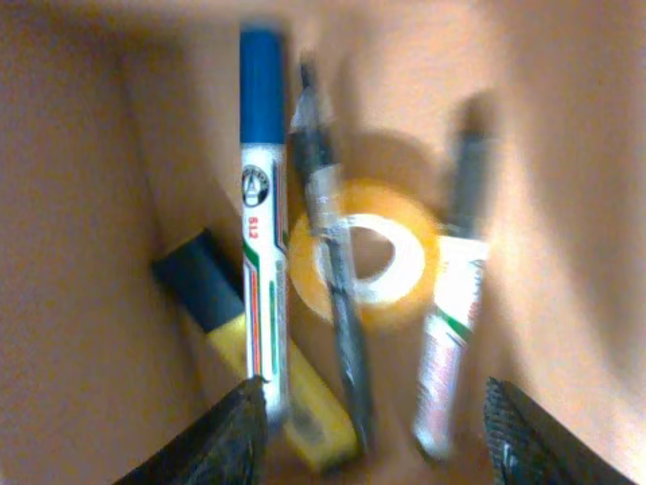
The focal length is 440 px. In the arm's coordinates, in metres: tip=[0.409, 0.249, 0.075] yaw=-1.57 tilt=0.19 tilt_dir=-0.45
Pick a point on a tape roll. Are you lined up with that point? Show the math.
Tape roll: at (393, 291)
Where the gripper would land: (364, 278)
Gap right in the image ≈ 0.011 m
Gap up in the image ≈ -0.005 m
Image right, in the arm's axes = (cos(yaw), sin(yaw)) = (cos(-1.57), sin(-1.57)) = (0.001, -1.000)
Image up, in the arm's axes = (-sin(yaw), cos(yaw)) = (1.000, 0.001)
Move = gap right × image right + gap up × image up = 0.011 × (0.001, -1.000) + (-0.005) × (1.000, 0.001) = (-0.005, -0.011) m
New position = tip + move = (0.409, 0.249) + (-0.005, -0.011) = (0.404, 0.238) m
Length of the move = √((-0.005)² + (-0.011)²) = 0.012 m
Lined up (within 0.02 m)? 0.012 < 0.02, so yes
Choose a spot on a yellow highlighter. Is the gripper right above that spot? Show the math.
Yellow highlighter: at (193, 271)
Where the gripper would land: (364, 278)
Gap right in the image ≈ -0.062 m
Gap up in the image ≈ 0.007 m
Image right, in the arm's axes = (cos(yaw), sin(yaw)) = (cos(-1.57), sin(-1.57)) = (0.001, -1.000)
Image up, in the arm's axes = (-sin(yaw), cos(yaw)) = (1.000, 0.001)
Move = gap right × image right + gap up × image up = -0.062 × (0.001, -1.000) + 0.007 × (1.000, 0.001) = (0.007, 0.062) m
New position = tip + move = (0.409, 0.249) + (0.007, 0.062) = (0.416, 0.311) m
Length of the move = √(0.007² + 0.062²) = 0.062 m
Lined up (within 0.02 m)? 0.062 ≥ 0.02, so no
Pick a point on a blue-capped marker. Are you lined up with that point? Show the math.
Blue-capped marker: at (263, 41)
Where the gripper would land: (364, 278)
Gap right in the image ≈ -0.033 m
Gap up in the image ≈ 0.084 m
Image right, in the arm's axes = (cos(yaw), sin(yaw)) = (cos(-1.57), sin(-1.57)) = (0.001, -1.000)
Image up, in the arm's axes = (-sin(yaw), cos(yaw)) = (1.000, 0.001)
Move = gap right × image right + gap up × image up = -0.033 × (0.001, -1.000) + 0.084 × (1.000, 0.001) = (0.084, 0.033) m
New position = tip + move = (0.409, 0.249) + (0.084, 0.033) = (0.493, 0.282) m
Length of the move = √(0.084² + 0.033²) = 0.090 m
Lined up (within 0.02 m)? 0.090 ≥ 0.02, so no
